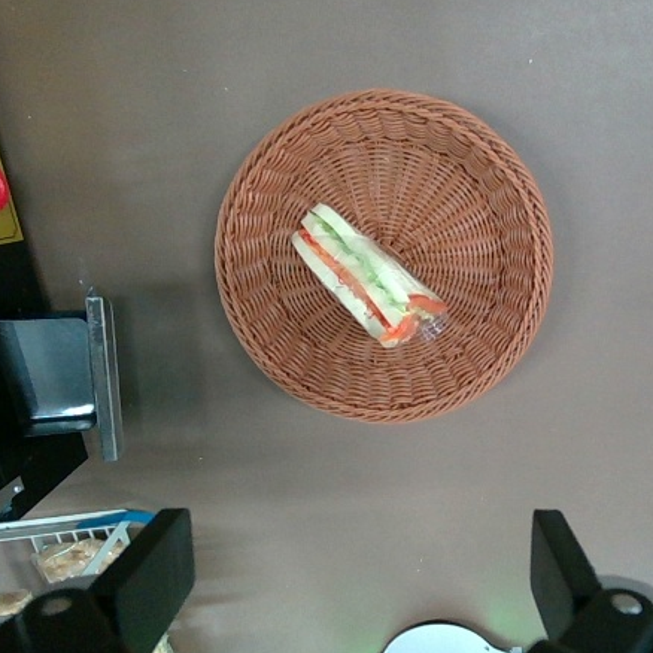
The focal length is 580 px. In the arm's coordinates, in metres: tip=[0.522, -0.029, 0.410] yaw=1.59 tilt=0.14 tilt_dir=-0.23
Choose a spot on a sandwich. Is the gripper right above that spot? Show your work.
Sandwich: pixel (366, 276)
Spot straight below the gripper: (404, 287)
Error right in the picture ≈ -0.030 m
Error up in the picture ≈ 0.007 m
Picture right, in the arm's axes = (cos(yaw), sin(yaw)) = (cos(1.59), sin(1.59)) = (-0.019, 1.000)
Picture up, in the arm's axes = (-sin(yaw), cos(yaw)) = (-1.000, -0.019)
Move = error right × picture right + error up × picture up = -0.030 × (-0.019, 1.000) + 0.007 × (-1.000, -0.019) = (-0.006, -0.030) m
Goal = tip + move = (0.522, -0.029) + (-0.006, -0.030) = (0.516, -0.059) m
Distance to move = √((-0.006)² + (-0.030)²) = 0.031 m
Lined up (within 0.02 m)? 0.031 ≥ 0.02, so no
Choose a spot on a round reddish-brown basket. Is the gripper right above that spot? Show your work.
Round reddish-brown basket: pixel (480, 193)
Spot straight below the gripper: (404, 287)
Error right in the picture ≈ 0.067 m
Error up in the picture ≈ 0.065 m
Picture right, in the arm's axes = (cos(yaw), sin(yaw)) = (cos(1.59), sin(1.59)) = (-0.019, 1.000)
Picture up, in the arm's axes = (-sin(yaw), cos(yaw)) = (-1.000, -0.019)
Move = error right × picture right + error up × picture up = 0.067 × (-0.019, 1.000) + 0.065 × (-1.000, -0.019) = (-0.066, 0.066) m
Goal = tip + move = (0.522, -0.029) + (-0.066, 0.066) = (0.456, 0.037) m
Distance to move = √((-0.066)² + 0.066²) = 0.093 m
Lined up (within 0.02 m)? 0.093 ≥ 0.02, so no
